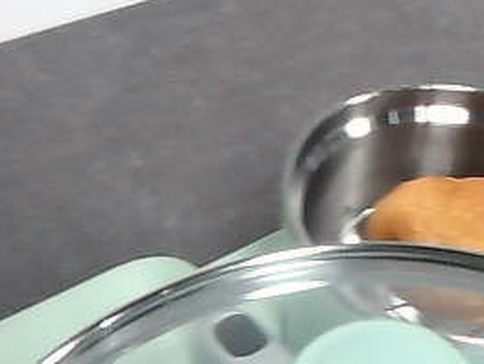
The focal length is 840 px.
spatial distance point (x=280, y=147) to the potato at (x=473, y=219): 9.9 inches.
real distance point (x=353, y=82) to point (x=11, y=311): 12.0 inches.
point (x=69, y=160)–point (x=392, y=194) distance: 10.4 inches.
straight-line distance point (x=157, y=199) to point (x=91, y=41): 7.2 inches.
